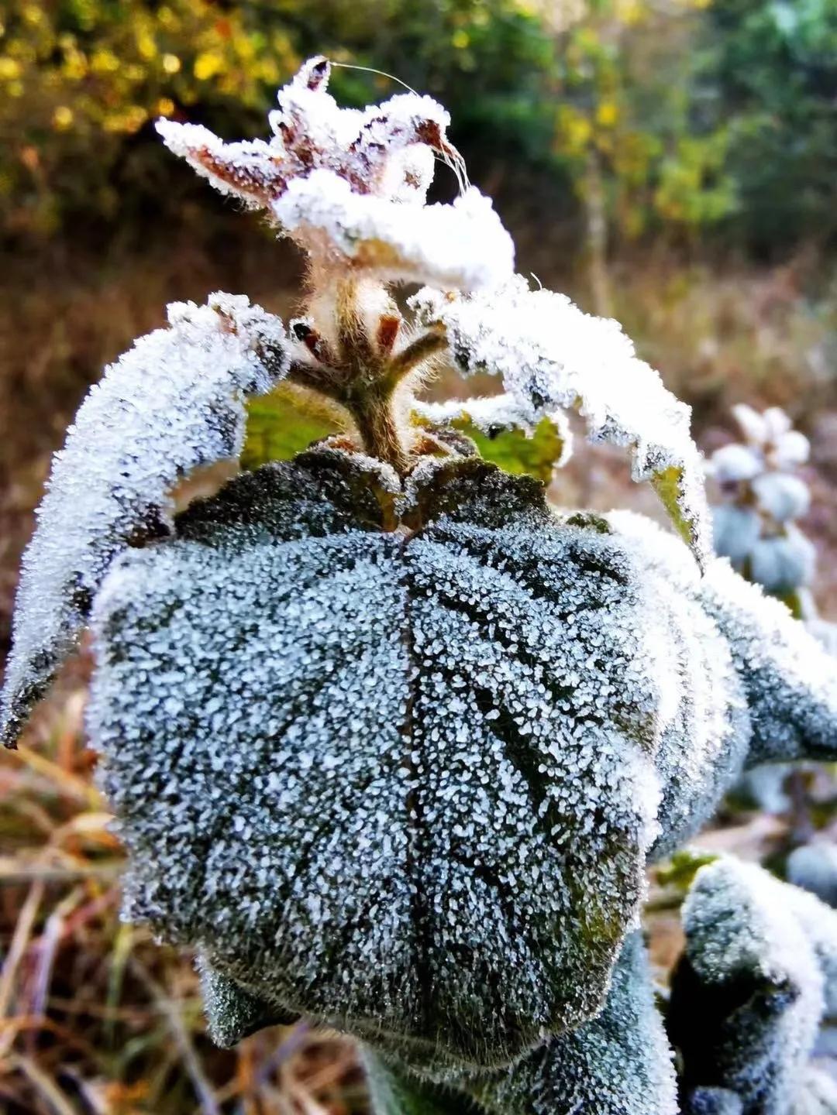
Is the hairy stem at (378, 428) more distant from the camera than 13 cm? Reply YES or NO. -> YES
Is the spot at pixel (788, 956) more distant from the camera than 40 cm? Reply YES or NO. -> NO
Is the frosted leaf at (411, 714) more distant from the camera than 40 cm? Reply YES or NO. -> NO
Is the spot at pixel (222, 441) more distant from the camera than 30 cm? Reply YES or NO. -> NO
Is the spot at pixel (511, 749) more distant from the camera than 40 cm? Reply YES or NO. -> NO
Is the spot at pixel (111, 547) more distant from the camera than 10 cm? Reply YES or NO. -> YES
